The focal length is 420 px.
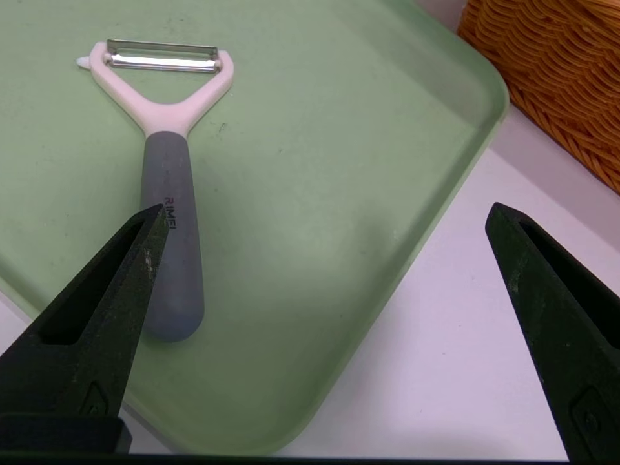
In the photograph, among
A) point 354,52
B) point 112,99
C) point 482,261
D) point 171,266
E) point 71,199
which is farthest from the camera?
point 354,52

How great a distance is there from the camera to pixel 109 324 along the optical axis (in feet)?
0.24

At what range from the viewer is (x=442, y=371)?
0.18 meters

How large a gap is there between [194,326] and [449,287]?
0.402ft

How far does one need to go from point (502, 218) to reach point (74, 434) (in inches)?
4.22

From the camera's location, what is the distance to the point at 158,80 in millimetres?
199

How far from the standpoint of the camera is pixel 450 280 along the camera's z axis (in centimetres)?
20.6

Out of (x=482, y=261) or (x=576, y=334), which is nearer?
(x=576, y=334)

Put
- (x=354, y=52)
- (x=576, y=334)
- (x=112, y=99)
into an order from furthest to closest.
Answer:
(x=354, y=52), (x=112, y=99), (x=576, y=334)

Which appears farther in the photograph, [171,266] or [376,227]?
[376,227]

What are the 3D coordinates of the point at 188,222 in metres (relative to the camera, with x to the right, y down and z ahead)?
(-0.045, -0.004, 0.153)

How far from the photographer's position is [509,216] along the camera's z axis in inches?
4.42

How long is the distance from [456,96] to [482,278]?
0.11 meters

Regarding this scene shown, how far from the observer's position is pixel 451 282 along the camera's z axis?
205 millimetres

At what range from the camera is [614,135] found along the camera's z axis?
0.24 metres

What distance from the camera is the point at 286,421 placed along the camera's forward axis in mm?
155

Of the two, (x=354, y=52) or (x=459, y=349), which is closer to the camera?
(x=459, y=349)

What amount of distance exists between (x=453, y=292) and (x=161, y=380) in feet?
0.45

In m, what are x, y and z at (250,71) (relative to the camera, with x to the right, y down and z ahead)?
(-0.031, -0.084, 0.218)

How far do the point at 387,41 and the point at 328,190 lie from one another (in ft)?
0.39

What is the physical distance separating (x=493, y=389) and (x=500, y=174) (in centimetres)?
12.1

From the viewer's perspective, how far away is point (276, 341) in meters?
0.17

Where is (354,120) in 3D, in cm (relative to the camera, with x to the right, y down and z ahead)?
(2.4, -6.0, 22.6)
